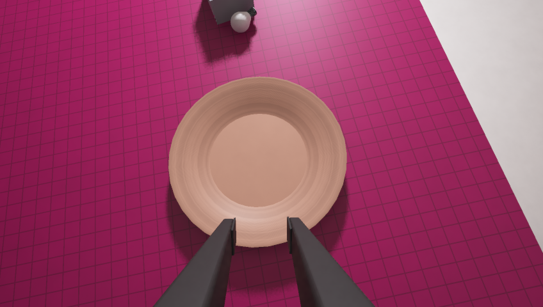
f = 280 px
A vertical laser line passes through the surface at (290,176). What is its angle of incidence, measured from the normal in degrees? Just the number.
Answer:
0
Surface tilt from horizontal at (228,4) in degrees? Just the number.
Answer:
90
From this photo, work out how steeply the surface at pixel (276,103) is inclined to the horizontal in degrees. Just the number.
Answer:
21
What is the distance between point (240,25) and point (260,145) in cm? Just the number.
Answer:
20.1
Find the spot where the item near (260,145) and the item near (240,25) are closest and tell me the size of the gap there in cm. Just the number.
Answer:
9.6
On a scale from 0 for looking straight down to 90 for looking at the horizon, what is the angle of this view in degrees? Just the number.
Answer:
19
